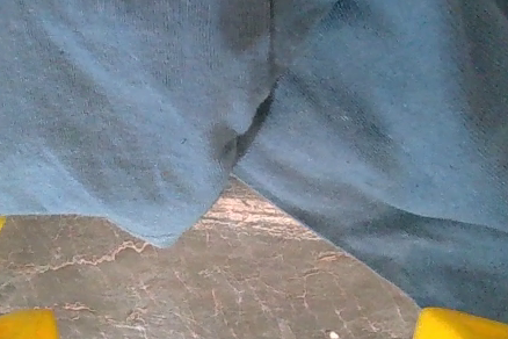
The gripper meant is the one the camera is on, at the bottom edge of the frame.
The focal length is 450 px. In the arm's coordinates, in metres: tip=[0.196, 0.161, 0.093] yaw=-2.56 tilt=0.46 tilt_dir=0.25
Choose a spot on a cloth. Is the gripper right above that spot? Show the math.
Cloth: pixel (98, 51)
Where the gripper would land: (320, 209)
Offset right in the image ≈ -0.038 m
Offset up in the image ≈ 0.054 m
Image right, in the arm's axes = (cos(yaw), sin(yaw)) = (cos(-2.56), sin(-2.56)) = (-0.836, -0.549)
Image up, in the arm's axes = (-sin(yaw), cos(yaw)) = (0.549, -0.836)
Move = offset right × image right + offset up × image up = -0.038 × (-0.836, -0.549) + 0.054 × (0.549, -0.836) = (0.061, -0.024) m
Goal = tip + move = (0.196, 0.161) + (0.061, -0.024) = (0.257, 0.137) m
Length of the move = √(0.061² + (-0.024)²) = 0.066 m
Lined up (within 0.02 m)? 0.066 ≥ 0.02, so no
